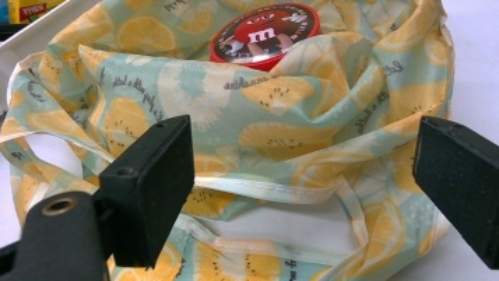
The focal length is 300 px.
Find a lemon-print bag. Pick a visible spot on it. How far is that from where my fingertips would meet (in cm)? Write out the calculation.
Where the fingertips would meet: at (300, 130), depth ≈ 11.2 cm
Lemon-print bag: at (306, 126), depth ≈ 12.8 cm
Forward = object depth - fingertip depth = 12.8 - 11.2 = 1.6 cm
Right of the fingertips ≈ 0.4 cm
Down from the fingertips ≈ -0.1 cm
Straight-line distance = √(forward² + right² + down²) = √(1.6² + 0.4² + (-0.1)²) = 1.7 cm
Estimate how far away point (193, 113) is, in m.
0.144
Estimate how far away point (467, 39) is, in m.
0.237
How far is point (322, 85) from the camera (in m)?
0.135
